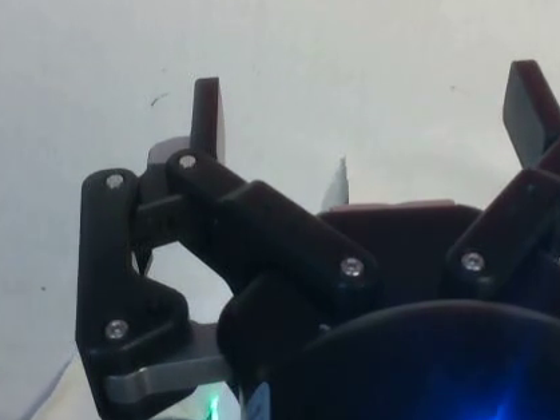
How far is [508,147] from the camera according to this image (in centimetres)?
66.1

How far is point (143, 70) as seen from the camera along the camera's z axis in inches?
23.70

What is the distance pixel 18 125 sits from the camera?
0.622 meters

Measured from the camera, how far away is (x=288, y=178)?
664mm

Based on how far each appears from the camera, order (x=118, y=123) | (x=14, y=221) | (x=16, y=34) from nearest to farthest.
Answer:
(x=16, y=34) → (x=118, y=123) → (x=14, y=221)

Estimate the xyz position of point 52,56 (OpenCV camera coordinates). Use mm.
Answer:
(-166, -112, 592)

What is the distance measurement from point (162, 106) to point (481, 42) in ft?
0.801

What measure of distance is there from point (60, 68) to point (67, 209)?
12.6 cm

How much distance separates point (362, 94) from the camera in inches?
24.63

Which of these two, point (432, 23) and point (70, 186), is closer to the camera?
point (432, 23)

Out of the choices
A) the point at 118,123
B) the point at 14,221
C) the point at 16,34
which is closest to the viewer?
the point at 16,34

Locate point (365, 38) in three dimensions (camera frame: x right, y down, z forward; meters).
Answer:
(0.063, -0.127, 0.600)

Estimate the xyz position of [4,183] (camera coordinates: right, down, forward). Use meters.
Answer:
(-0.221, -0.021, 0.650)

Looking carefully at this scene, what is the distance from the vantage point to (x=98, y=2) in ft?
1.874

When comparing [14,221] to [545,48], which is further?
[14,221]

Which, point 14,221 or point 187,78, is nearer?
point 187,78

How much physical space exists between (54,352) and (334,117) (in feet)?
1.140

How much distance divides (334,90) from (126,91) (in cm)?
15.8

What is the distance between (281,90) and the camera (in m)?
0.619

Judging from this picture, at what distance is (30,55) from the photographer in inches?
23.24

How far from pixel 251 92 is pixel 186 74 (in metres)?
0.052

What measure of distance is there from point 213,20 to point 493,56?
0.696 ft

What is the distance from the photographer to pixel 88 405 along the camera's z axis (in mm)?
787
